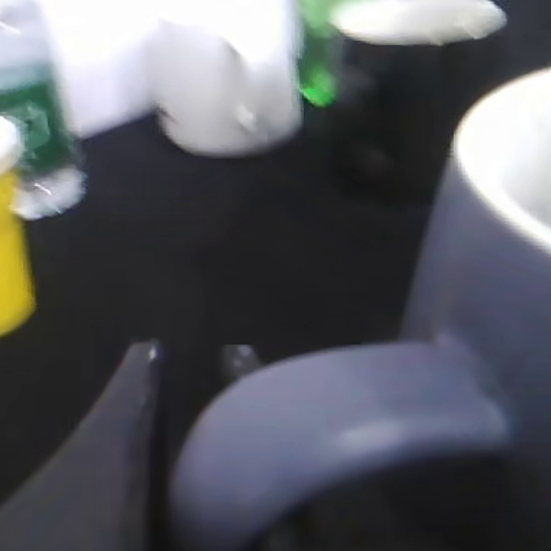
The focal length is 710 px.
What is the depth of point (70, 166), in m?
0.416
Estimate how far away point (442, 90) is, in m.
0.342
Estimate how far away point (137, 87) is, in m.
0.531
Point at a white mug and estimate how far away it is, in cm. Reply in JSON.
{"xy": [224, 83], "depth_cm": 42.4}
